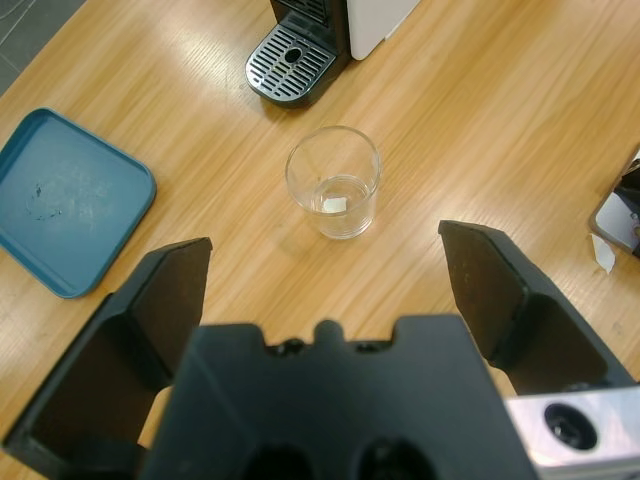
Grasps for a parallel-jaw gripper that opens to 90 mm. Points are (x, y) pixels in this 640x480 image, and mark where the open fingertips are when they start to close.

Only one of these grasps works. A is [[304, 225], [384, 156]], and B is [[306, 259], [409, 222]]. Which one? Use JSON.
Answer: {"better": "A", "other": "slips"}

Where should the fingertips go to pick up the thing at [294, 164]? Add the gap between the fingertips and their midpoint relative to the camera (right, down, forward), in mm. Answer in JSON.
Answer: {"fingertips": [[283, 193], [388, 164]], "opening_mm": 90, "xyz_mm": [7, -67, 248]}

